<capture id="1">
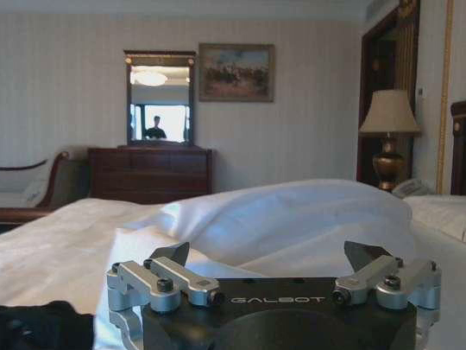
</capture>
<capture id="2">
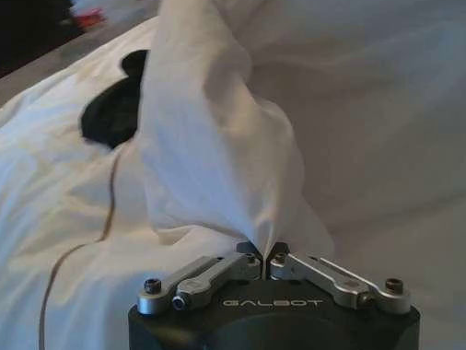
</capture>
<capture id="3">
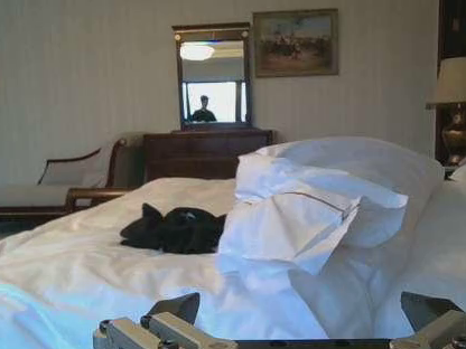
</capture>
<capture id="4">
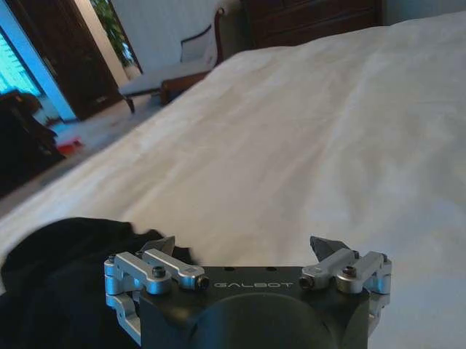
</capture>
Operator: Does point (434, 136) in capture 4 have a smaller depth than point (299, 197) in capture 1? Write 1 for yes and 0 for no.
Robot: 1
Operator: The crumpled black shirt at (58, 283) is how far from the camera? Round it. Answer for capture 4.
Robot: 0.3 m
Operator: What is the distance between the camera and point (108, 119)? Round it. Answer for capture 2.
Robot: 0.6 m
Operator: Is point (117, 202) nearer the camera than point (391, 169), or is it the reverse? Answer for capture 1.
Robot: point (117, 202)
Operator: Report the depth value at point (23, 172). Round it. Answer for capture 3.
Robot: 4.8 m
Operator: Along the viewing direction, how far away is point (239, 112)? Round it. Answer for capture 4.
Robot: 0.7 m
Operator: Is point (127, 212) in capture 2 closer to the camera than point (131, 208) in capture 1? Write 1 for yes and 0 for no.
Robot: 1
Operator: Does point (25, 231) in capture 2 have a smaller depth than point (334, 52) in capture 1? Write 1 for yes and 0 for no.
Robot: 1
